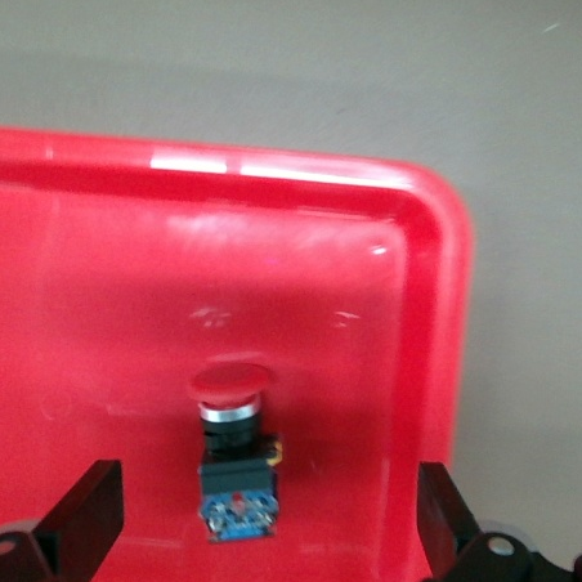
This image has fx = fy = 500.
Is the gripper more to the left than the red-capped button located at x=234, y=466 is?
nope

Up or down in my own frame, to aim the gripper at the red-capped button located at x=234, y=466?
down

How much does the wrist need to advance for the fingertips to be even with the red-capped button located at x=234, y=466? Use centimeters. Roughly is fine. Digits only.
6

